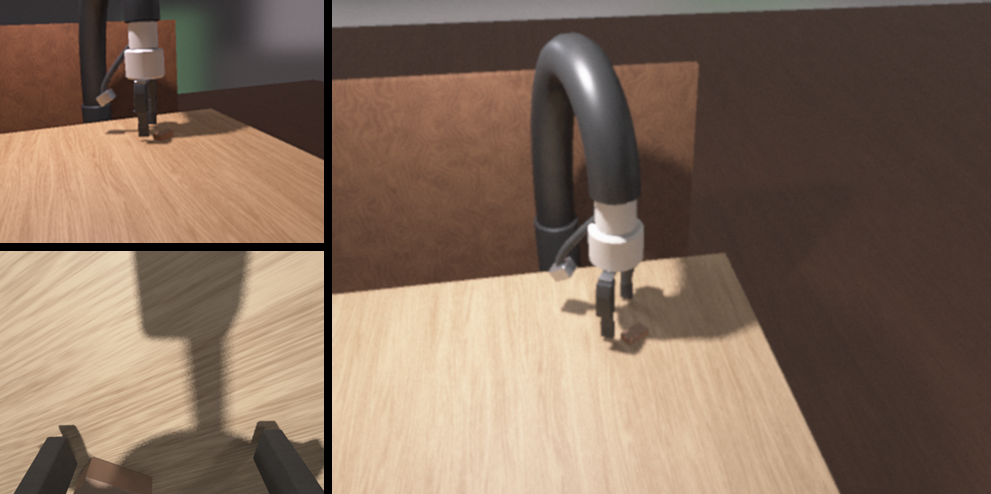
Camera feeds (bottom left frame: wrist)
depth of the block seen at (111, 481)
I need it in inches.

4.5 inches

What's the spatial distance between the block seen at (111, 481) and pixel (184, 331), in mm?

96 millimetres

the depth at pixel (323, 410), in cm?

9.8 centimetres

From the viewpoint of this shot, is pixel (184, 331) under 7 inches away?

yes

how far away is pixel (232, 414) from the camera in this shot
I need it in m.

0.100 metres

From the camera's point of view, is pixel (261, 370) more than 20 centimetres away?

no

